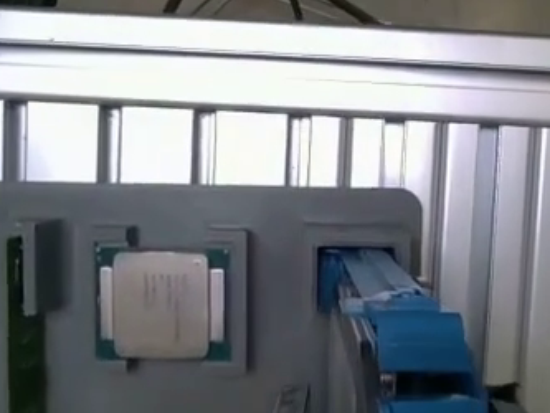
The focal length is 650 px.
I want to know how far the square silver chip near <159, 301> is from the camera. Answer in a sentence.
In this image, the depth of the square silver chip near <159, 301> is roughly 10.3 in.
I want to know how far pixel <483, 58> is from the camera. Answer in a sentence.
In this image, the depth of pixel <483, 58> is roughly 10.4 in.
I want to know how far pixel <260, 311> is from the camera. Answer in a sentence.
In this image, the depth of pixel <260, 311> is roughly 10.6 in.
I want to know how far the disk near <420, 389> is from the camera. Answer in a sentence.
In this image, the depth of the disk near <420, 389> is roughly 4.5 in.
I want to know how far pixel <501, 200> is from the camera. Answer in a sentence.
In this image, the depth of pixel <501, 200> is roughly 10.6 in.
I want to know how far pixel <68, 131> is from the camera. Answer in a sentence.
In this image, the depth of pixel <68, 131> is roughly 11.1 in.
